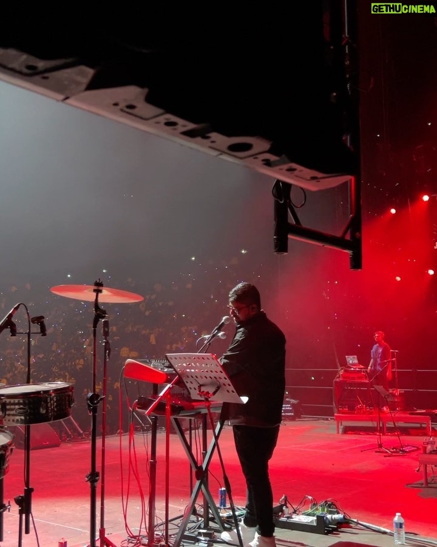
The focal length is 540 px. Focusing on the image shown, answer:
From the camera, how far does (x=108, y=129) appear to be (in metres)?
16.8

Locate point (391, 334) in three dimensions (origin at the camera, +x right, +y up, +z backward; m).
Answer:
(4.28, -1.51, -13.34)

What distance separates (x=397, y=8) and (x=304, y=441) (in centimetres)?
735

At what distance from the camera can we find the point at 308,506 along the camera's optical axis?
16.9 feet

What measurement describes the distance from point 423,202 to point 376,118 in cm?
239

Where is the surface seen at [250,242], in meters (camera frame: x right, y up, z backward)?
(0.85, 0.83, -14.43)

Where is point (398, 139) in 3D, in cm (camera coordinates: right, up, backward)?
(425, 316, -1275)

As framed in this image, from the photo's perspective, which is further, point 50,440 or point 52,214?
point 52,214

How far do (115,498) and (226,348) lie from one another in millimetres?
7688

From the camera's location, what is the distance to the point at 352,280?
13.8 metres

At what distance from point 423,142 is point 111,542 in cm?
1124

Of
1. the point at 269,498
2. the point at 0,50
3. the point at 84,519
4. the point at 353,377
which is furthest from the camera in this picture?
the point at 353,377

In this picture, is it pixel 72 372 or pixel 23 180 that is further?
pixel 23 180

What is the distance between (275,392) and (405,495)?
277 centimetres

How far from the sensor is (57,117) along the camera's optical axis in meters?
17.2

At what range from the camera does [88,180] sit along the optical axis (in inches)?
671

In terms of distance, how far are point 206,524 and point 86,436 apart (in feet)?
21.1

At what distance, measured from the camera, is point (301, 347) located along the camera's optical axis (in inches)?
547

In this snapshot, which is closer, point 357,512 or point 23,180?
point 357,512

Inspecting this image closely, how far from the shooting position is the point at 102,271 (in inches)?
615

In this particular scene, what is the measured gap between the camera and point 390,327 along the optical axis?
44.0ft

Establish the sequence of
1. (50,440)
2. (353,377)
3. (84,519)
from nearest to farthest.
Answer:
1. (84,519)
2. (50,440)
3. (353,377)

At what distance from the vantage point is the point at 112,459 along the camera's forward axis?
310 inches
